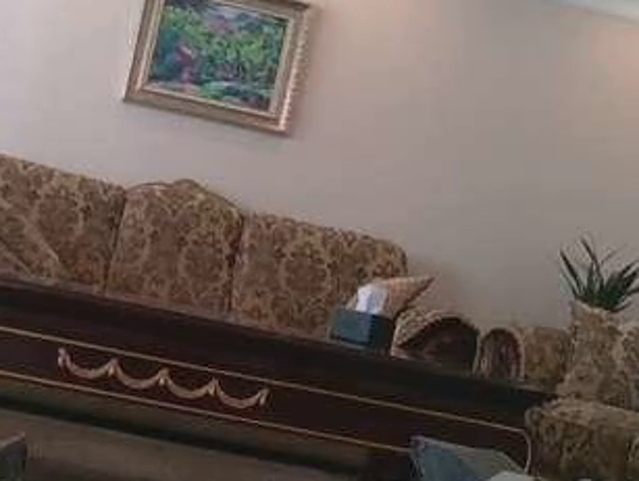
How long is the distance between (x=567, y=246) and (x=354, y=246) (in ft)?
3.873

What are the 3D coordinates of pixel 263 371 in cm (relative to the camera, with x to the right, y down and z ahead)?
(-12.2, 27.8, 172.7)

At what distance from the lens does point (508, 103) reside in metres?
4.187

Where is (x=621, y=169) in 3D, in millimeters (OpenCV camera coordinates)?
(1454, -344, 4304)

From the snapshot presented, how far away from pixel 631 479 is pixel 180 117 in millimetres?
2504

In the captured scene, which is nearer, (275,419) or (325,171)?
(275,419)

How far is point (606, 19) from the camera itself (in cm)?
432.7

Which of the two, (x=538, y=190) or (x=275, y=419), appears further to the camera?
(x=538, y=190)

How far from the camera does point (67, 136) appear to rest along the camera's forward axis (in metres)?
3.687

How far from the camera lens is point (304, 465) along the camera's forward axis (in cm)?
297.0

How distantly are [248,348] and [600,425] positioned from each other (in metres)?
1.068

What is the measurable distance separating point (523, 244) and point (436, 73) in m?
0.930

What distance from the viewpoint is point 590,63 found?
4295 mm

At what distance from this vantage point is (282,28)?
392.7 cm

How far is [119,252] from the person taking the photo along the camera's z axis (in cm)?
342.3

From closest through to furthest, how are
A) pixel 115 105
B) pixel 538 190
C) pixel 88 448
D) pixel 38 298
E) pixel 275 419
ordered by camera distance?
pixel 38 298 < pixel 275 419 < pixel 88 448 < pixel 115 105 < pixel 538 190

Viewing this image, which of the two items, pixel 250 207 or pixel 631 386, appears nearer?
pixel 631 386

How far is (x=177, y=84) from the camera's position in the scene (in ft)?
12.510

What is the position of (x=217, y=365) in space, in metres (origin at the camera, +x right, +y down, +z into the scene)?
(-0.217, 0.263, 1.704)

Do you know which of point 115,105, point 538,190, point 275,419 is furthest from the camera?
point 538,190

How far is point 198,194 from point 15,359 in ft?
6.676

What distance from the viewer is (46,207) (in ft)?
10.996

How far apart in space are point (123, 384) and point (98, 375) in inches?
2.17
